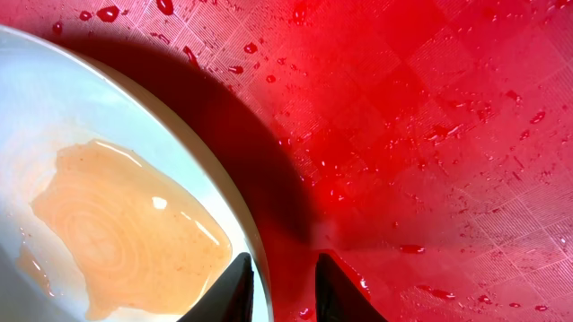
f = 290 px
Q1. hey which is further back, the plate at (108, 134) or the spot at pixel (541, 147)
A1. plate at (108, 134)

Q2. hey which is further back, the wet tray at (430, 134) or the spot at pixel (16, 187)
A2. spot at pixel (16, 187)

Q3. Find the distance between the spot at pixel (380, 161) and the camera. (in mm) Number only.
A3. 89

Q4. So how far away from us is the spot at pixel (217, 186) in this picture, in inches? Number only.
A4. 3.7

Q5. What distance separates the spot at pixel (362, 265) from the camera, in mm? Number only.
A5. 106

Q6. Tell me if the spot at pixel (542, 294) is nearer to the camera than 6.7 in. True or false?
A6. true

